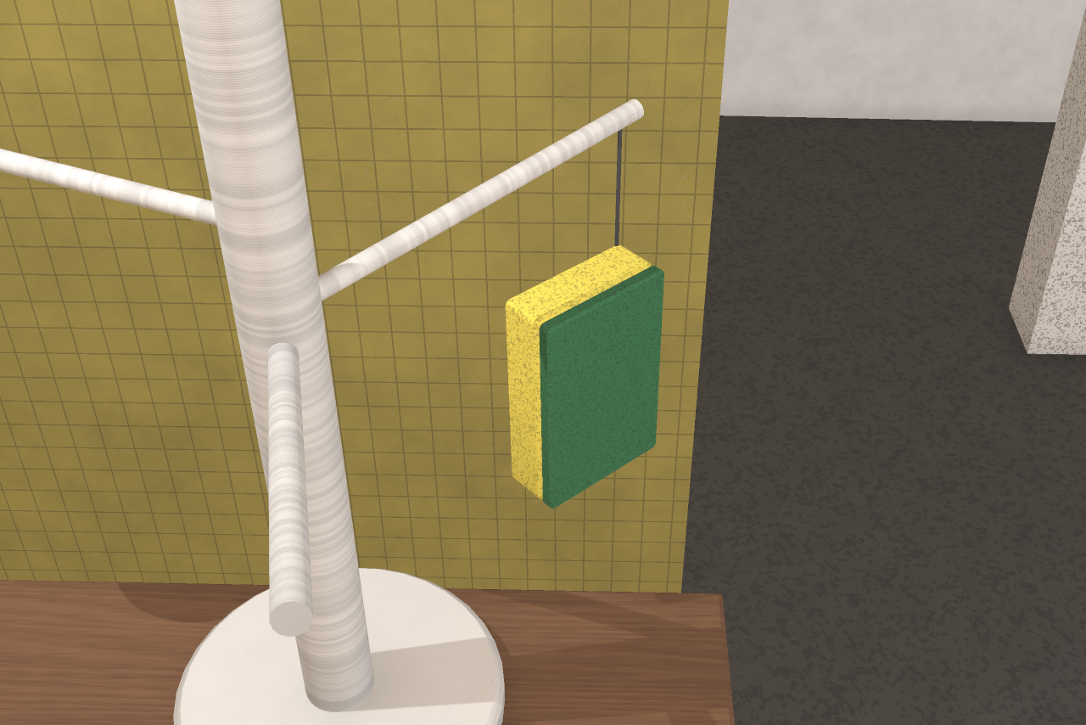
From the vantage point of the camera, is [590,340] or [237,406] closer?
[590,340]

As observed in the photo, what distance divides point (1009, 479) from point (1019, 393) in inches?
7.72

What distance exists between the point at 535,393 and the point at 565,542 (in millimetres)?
447

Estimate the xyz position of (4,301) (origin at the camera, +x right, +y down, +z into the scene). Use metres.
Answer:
(-0.326, -0.037, 0.804)

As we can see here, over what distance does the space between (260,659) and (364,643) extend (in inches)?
2.21

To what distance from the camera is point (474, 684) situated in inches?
20.19

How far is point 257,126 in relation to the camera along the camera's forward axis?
351mm

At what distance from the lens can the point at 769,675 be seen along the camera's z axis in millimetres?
1574

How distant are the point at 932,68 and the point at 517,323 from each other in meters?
2.310

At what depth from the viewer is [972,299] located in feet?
7.112

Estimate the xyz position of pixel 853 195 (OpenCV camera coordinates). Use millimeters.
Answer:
(566, -304, 2425)

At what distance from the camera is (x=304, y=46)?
2.277 feet

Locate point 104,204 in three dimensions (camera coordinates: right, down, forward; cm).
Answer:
(-25.0, -9.0, 75.8)

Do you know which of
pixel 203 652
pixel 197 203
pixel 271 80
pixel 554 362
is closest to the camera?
pixel 271 80

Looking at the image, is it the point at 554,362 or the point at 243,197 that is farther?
the point at 554,362

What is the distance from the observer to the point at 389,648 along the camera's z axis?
52.7 centimetres

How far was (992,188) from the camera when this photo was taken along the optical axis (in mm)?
2441

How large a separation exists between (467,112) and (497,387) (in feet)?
0.628

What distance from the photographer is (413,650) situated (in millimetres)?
526

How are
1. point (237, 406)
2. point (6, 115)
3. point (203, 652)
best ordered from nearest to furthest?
point (203, 652) < point (6, 115) < point (237, 406)

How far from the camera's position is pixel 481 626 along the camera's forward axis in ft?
1.758

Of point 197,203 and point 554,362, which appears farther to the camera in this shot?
point 554,362

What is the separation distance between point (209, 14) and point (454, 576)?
65.6cm
